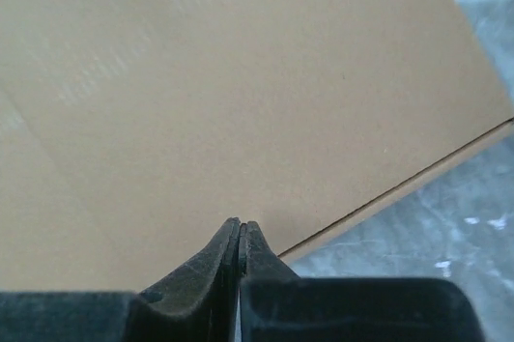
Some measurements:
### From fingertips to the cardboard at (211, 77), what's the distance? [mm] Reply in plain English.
Measured at the fingertips, my distance to the cardboard at (211, 77) is 63 millimetres.

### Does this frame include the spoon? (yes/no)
No

